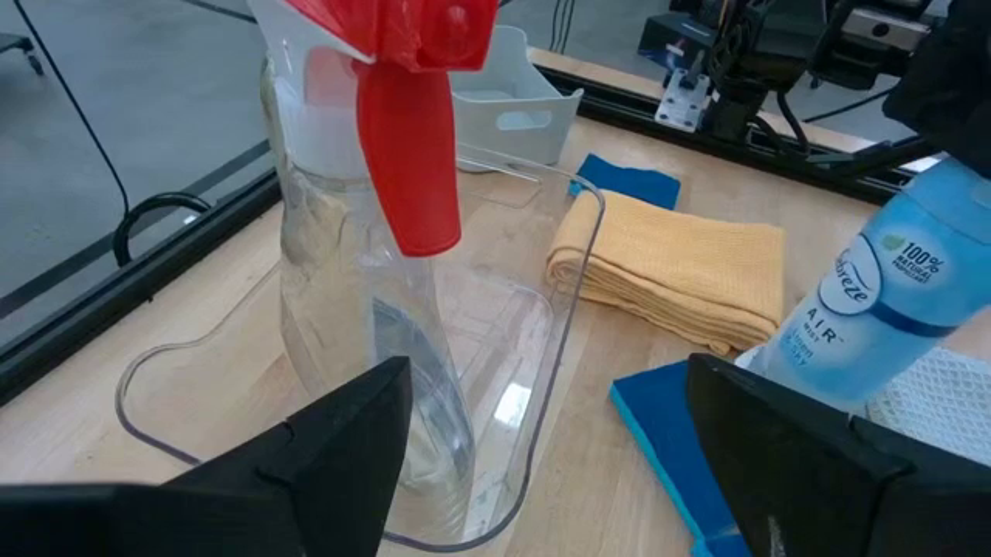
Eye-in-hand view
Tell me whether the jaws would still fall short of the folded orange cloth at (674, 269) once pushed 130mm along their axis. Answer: yes
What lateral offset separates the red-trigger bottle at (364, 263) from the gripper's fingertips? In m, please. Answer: left: 0.047m
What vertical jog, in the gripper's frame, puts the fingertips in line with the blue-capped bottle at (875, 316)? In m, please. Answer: down: 0.041m
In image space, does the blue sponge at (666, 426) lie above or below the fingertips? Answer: below
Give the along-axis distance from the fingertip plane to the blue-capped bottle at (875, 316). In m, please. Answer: about 0.124m
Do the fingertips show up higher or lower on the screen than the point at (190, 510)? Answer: higher
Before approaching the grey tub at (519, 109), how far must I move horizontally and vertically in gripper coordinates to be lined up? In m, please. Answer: right: 0.007m, up: 0.049m
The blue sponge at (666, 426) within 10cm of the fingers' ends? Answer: no
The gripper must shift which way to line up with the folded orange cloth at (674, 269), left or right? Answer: right
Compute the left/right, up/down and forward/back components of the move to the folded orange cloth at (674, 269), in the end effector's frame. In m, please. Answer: right: 0.128m, down: 0.071m, forward: 0.283m
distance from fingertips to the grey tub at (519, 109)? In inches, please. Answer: about 16.3in
